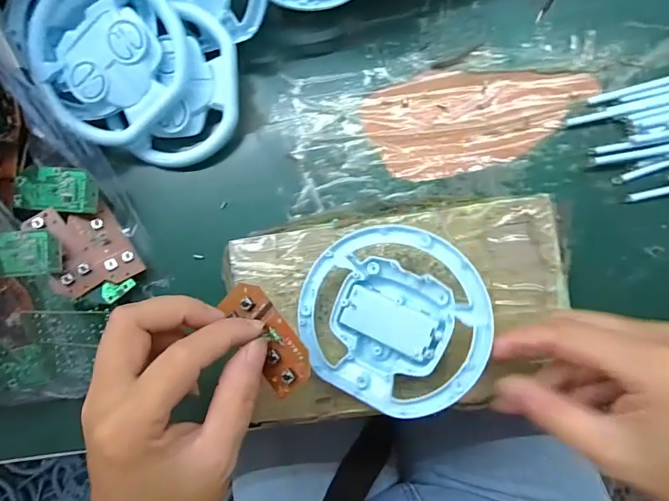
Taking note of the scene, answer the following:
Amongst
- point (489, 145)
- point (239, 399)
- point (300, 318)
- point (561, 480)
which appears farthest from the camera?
point (561, 480)

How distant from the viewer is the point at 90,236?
29.2 centimetres

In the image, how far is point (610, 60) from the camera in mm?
316

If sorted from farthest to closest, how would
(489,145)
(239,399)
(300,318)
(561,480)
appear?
(561,480) > (489,145) > (300,318) > (239,399)

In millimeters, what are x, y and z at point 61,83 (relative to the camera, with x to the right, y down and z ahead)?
(-185, -113, 292)

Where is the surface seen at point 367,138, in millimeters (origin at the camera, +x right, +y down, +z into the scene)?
(22, -77, 314)

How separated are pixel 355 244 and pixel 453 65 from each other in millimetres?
153

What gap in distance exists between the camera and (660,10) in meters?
0.320

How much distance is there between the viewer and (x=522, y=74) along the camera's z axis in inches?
12.36

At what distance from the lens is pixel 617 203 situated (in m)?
0.306

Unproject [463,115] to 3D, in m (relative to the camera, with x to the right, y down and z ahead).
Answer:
(0.086, -0.091, 0.315)

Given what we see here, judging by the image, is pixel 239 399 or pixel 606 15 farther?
pixel 606 15

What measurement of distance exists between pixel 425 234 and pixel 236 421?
135mm

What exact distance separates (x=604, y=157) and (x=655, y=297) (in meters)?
0.095

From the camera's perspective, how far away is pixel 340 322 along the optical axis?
0.873 ft

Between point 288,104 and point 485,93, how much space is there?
0.134 meters

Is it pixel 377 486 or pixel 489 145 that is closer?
pixel 489 145

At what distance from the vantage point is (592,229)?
30.6 cm

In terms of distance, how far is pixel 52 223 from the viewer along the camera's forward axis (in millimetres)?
287

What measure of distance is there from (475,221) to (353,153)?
93 millimetres

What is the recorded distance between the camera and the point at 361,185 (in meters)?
0.311

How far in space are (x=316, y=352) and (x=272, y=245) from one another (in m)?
0.073

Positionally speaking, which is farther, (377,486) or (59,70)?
(377,486)
